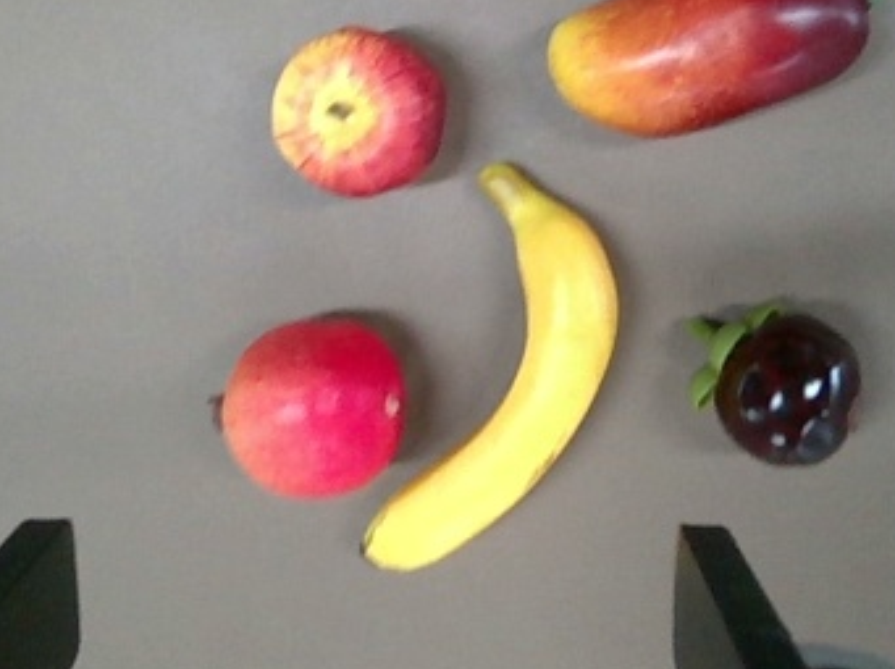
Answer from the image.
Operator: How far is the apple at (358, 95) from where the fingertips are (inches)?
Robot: 10.2 in
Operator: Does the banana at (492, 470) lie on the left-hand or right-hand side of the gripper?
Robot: right
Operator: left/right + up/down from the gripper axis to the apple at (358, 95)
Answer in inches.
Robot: 0.9 in to the left and 3.1 in up
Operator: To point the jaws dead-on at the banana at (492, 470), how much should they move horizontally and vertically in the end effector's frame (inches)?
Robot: 1.3 in to the right and 3.2 in down
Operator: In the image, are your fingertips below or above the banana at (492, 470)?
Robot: below
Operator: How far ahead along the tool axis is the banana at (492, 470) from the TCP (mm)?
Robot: 265 mm
